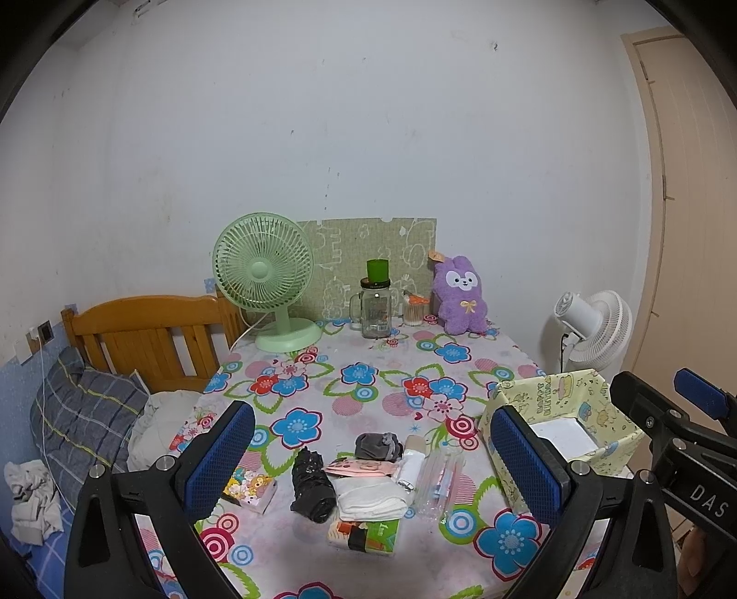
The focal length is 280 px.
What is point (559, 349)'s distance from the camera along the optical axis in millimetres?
947

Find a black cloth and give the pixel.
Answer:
(312, 487)

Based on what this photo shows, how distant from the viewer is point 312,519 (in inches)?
9.79

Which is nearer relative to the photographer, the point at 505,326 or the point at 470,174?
the point at 470,174

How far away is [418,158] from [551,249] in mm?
528

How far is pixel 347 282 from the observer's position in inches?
31.01

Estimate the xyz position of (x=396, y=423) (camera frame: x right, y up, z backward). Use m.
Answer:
(0.039, -0.159, -0.425)

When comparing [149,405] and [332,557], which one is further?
[149,405]

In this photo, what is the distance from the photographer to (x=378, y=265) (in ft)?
2.111

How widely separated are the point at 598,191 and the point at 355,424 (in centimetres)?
110.4

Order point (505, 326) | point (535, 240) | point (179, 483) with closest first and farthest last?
1. point (179, 483)
2. point (535, 240)
3. point (505, 326)

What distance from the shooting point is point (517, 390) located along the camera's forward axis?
1.132 ft

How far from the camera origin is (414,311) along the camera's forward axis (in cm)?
74.7

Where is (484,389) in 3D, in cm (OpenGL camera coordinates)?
(20.9, -12.5, -48.8)

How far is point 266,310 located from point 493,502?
0.555 metres

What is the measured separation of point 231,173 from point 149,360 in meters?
0.699

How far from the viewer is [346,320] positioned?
0.810 meters

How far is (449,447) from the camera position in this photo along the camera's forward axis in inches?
14.63
